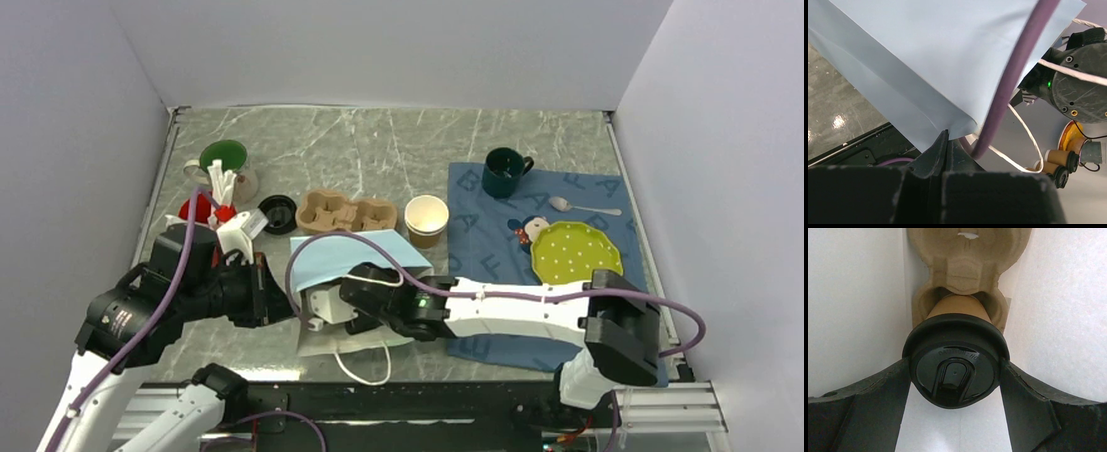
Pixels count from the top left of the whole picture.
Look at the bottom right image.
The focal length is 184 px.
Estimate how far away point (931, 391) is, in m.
0.15
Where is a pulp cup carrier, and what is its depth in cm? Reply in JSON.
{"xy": [967, 256], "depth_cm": 15.5}
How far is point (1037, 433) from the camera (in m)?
0.07
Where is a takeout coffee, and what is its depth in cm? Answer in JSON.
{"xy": [957, 306], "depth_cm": 15.0}
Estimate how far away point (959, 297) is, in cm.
17.1
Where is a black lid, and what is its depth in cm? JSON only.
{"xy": [948, 344], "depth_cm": 12.0}
